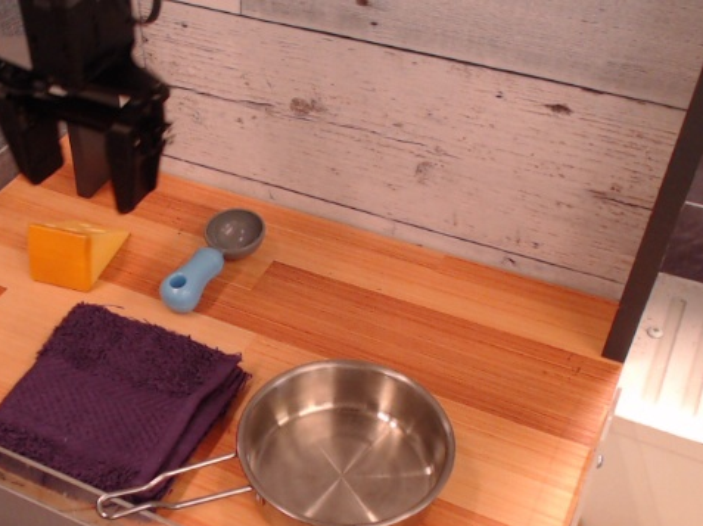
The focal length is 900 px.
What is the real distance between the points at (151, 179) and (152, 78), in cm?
5.7
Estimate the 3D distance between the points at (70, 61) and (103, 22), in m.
0.024
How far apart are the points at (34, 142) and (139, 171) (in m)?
0.058
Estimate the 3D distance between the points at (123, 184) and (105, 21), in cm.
7.2
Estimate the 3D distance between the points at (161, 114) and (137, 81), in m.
0.017
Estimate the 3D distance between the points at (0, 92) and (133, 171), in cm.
7.5
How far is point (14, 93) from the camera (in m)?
0.426
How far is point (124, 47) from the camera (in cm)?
41.8
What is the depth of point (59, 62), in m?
0.394
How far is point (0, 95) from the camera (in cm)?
42.2
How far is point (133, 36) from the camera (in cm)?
42.1
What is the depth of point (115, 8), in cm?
40.2
